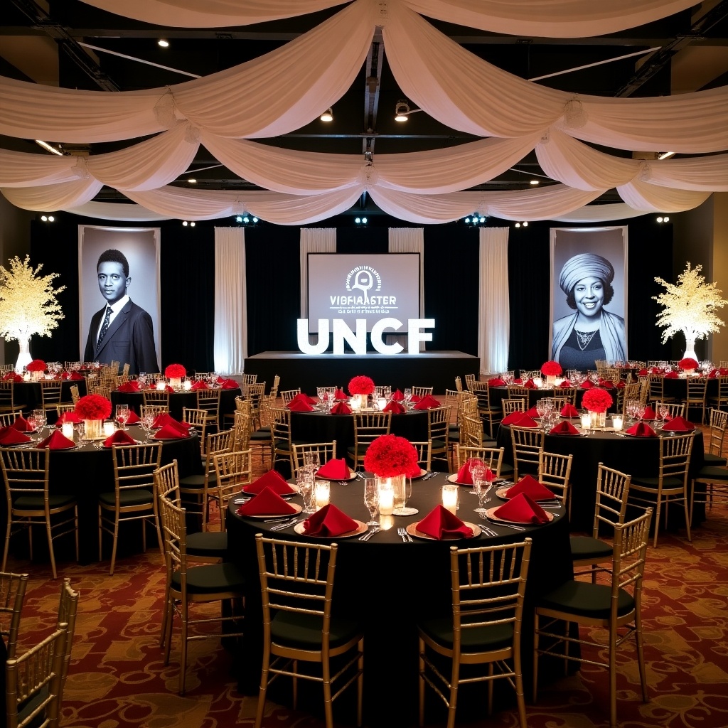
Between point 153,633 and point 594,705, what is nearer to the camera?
point 594,705

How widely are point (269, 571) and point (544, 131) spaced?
5021 millimetres

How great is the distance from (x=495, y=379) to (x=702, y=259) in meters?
7.78

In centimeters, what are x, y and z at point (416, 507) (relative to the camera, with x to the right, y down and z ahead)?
(29, 80, 382)

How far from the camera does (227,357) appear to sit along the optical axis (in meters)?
17.5

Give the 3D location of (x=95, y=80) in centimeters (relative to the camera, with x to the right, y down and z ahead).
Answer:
(-329, -348, 837)

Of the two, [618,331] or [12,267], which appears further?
[618,331]

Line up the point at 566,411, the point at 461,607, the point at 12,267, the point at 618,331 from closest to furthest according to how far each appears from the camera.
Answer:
the point at 461,607 < the point at 566,411 < the point at 12,267 < the point at 618,331

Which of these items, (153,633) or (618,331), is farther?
(618,331)

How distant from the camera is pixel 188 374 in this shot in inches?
672

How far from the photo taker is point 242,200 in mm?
11211

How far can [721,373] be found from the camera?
1191 centimetres

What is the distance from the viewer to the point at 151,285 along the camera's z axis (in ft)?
56.6

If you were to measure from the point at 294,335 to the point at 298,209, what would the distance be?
7.40m

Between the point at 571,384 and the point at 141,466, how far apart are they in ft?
22.6

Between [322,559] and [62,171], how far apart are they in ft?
20.5

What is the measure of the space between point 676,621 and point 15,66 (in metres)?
11.7

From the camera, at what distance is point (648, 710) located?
3.26 m

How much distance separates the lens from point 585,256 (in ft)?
57.3

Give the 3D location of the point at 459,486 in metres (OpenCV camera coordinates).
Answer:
(0.61, 0.78, 4.33)

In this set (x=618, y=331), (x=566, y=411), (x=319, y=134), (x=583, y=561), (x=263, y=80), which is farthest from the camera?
(x=618, y=331)

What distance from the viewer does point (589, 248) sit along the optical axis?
1745 centimetres

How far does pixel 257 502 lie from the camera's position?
11.8 ft
